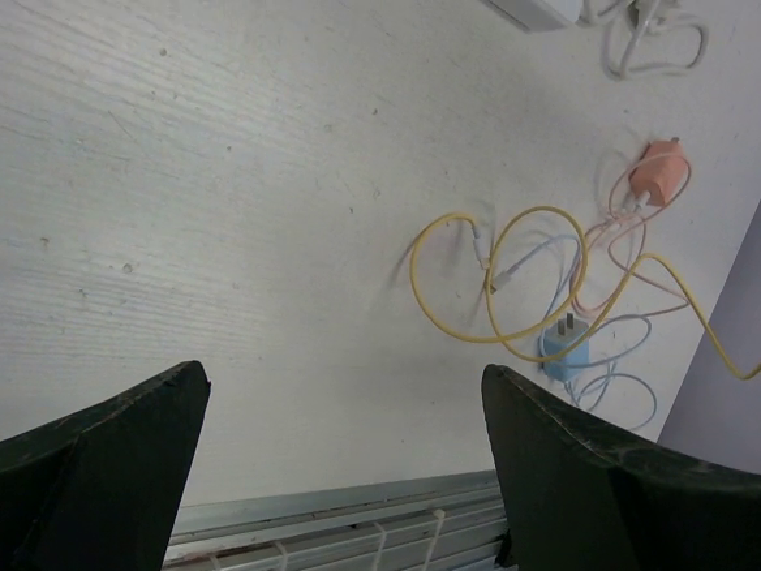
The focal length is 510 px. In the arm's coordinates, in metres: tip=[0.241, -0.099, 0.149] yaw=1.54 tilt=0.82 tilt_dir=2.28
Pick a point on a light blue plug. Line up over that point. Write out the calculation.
Light blue plug: at (566, 331)
Where the gripper would land: (179, 274)
Gap right in the picture ≈ 0.328 m
Gap up in the picture ≈ -0.108 m
Picture right, in the arm's axes = (cos(yaw), sin(yaw)) = (cos(1.54), sin(1.54)) = (0.031, 1.000)
Picture up, in the arm's axes = (-sin(yaw), cos(yaw)) = (-1.000, 0.031)
Move = gap right · picture right + gap up · picture up = 0.328 · (0.031, 1.000) + (-0.108) · (-1.000, 0.031) = (0.118, 0.325) m
New position = tip + move = (0.241, -0.099) + (0.118, 0.325) = (0.359, 0.226) m
Length of the move = √(0.118² + 0.325²) = 0.346 m
Lined up before moving (within 0.02 m)? 0.346 ≥ 0.02, so no
